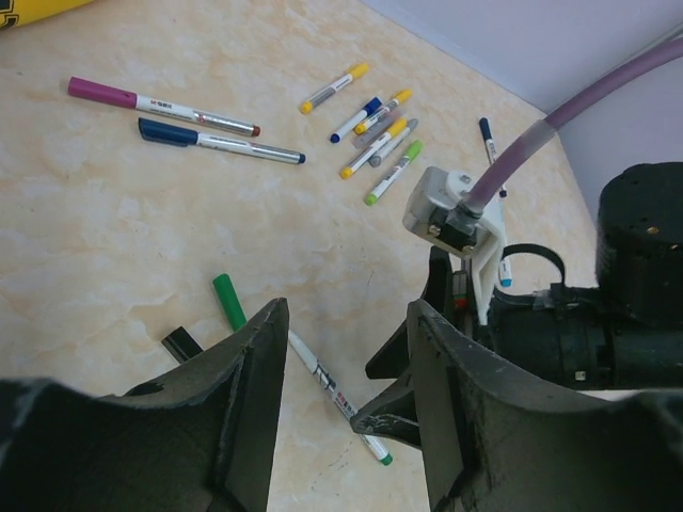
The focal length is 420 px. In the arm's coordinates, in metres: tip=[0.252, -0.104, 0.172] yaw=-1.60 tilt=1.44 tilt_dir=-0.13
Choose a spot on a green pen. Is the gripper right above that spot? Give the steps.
Green pen: pixel (413, 149)
Where the gripper would land: (208, 393)
Offset right in the image ≈ 0.188 m
Offset up in the image ≈ 0.304 m
Image right, in the arm's axes = (cos(yaw), sin(yaw)) = (cos(-1.60), sin(-1.60)) = (-0.029, -1.000)
Image up, in the arm's axes = (-sin(yaw), cos(yaw)) = (1.000, -0.029)
Move = offset right × image right + offset up × image up = 0.188 × (-0.029, -1.000) + 0.304 × (1.000, -0.029) = (0.299, -0.197) m
Target = tip + move = (0.252, -0.104) + (0.299, -0.197) = (0.551, -0.301) m
Length of the move = √(0.299² + (-0.197)²) = 0.358 m
Lined up (within 0.02 m)? 0.358 ≥ 0.02, so no
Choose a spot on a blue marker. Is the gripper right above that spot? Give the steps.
Blue marker: pixel (153, 130)
Where the gripper would land: (208, 393)
Offset right in the image ≈ -0.078 m
Offset up in the image ≈ 0.171 m
Image right, in the arm's axes = (cos(yaw), sin(yaw)) = (cos(-1.60), sin(-1.60)) = (-0.029, -1.000)
Image up, in the arm's axes = (-sin(yaw), cos(yaw)) = (1.000, -0.029)
Move = offset right × image right + offset up × image up = -0.078 × (-0.029, -1.000) + 0.171 × (1.000, -0.029) = (0.173, 0.073) m
Target = tip + move = (0.252, -0.104) + (0.173, 0.073) = (0.425, -0.031) m
Length of the move = √(0.173² + 0.073²) = 0.188 m
Lined up (within 0.02 m)? 0.188 ≥ 0.02, so no
